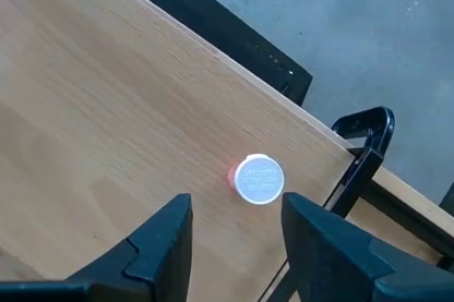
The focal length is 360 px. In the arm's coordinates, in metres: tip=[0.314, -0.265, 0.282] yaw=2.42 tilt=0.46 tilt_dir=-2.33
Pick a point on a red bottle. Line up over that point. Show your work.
Red bottle: at (259, 180)
Where the gripper would land: (220, 193)
Offset right in the picture ≈ 0.018 m
Offset up in the picture ≈ 0.009 m
Picture right, in the arm's axes = (cos(yaw), sin(yaw)) = (cos(2.42), sin(2.42)) = (-0.751, 0.661)
Picture up, in the arm's axes = (-sin(yaw), cos(yaw)) = (-0.661, -0.751)
Move = offset right × picture right + offset up × picture up = 0.018 × (-0.751, 0.661) + 0.009 × (-0.661, -0.751) = (-0.019, 0.005) m
New position = tip + move = (0.314, -0.265) + (-0.019, 0.005) = (0.295, -0.260) m
Length of the move = √((-0.019)² + 0.005²) = 0.01965 m
Already lined up (within 0.02 m)? 0.01965 < 0.02, so yes
